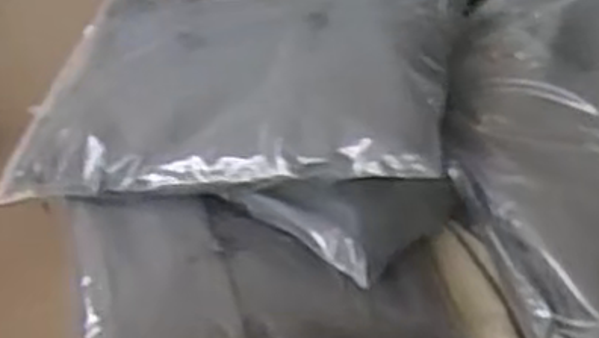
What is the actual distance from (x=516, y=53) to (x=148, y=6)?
0.338 m

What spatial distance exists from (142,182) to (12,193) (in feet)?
0.401

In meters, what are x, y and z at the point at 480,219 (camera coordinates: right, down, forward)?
(0.134, 0.037, 0.793)

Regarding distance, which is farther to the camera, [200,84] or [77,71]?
[77,71]

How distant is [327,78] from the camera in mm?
784

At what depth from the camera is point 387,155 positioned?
0.740 metres

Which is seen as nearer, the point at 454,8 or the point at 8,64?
the point at 454,8

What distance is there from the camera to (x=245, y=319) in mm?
749

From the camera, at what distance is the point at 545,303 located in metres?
0.755

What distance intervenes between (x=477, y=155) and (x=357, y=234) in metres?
0.113

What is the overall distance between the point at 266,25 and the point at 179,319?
0.252 m

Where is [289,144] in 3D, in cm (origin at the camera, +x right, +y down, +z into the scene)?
(-0.7, -1.7, 76.6)

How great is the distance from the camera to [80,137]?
0.847 metres

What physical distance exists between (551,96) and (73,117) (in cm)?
37.7

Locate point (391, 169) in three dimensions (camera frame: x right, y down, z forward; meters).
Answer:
(0.063, 0.000, 0.742)

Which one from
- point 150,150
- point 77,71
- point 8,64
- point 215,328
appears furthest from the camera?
point 8,64

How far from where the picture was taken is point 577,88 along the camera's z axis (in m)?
0.796

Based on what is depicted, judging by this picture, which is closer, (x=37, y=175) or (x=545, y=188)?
(x=545, y=188)

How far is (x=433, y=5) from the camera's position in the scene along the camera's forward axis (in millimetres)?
839

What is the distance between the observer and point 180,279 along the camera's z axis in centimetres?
78.4

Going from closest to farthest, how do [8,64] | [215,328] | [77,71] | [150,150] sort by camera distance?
[215,328]
[150,150]
[77,71]
[8,64]

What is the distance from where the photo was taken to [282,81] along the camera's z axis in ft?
2.643
